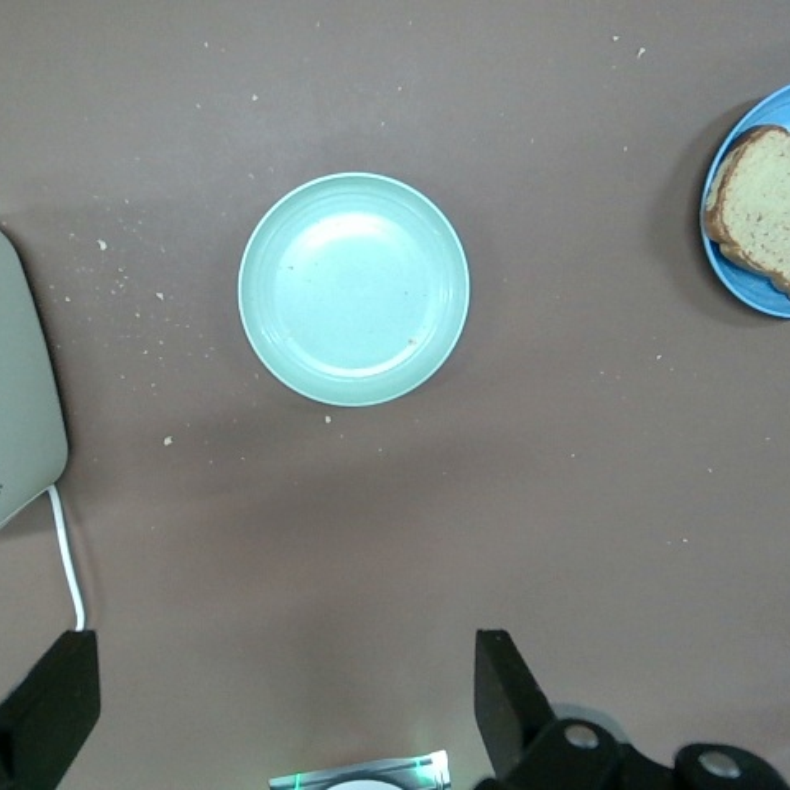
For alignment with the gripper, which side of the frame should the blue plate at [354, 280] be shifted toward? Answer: left
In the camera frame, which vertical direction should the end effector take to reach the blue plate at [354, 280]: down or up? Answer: up
